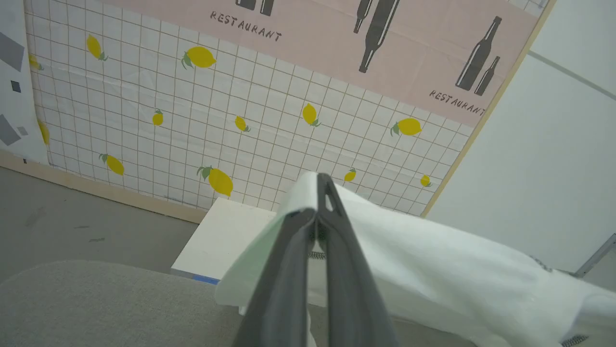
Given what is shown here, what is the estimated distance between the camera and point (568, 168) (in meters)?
0.924

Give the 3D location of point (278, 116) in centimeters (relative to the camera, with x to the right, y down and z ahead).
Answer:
(-7.6, -13.6, 67.2)

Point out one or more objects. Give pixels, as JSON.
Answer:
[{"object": "shirt", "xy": [433, 260]}]

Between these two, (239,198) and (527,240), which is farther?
(527,240)

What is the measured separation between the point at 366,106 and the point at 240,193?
47.8 centimetres

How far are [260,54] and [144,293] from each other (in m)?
0.550

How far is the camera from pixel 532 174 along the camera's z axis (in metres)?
0.938

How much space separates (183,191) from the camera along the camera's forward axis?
790 mm

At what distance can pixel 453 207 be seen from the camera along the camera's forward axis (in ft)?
3.311

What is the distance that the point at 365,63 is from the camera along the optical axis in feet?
2.006

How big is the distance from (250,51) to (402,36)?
38.0cm

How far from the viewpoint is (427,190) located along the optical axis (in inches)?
29.87

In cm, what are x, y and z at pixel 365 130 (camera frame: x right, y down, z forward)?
(17.3, -9.8, 68.4)

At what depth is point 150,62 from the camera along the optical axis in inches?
24.23

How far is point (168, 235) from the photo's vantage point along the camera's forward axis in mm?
765

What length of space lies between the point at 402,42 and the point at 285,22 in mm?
294

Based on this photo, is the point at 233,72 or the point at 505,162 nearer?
the point at 233,72

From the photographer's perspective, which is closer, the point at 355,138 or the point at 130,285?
the point at 130,285
